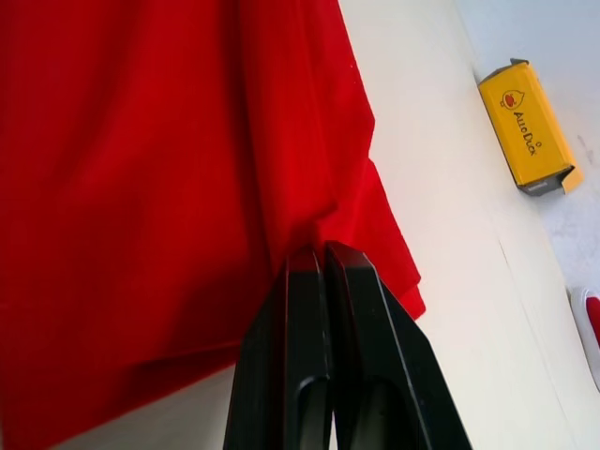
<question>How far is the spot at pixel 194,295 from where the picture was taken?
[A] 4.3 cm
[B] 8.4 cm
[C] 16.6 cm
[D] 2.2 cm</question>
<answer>B</answer>
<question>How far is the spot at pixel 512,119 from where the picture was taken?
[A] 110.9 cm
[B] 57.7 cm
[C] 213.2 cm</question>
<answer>B</answer>
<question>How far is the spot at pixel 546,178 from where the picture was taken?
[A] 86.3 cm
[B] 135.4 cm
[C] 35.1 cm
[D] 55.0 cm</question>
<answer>D</answer>
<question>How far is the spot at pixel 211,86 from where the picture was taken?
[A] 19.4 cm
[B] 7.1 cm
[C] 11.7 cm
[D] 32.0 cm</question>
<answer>C</answer>
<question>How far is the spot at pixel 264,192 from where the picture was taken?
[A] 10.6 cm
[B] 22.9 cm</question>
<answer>A</answer>
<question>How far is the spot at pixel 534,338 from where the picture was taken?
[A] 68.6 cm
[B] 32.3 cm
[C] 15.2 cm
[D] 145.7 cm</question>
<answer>B</answer>
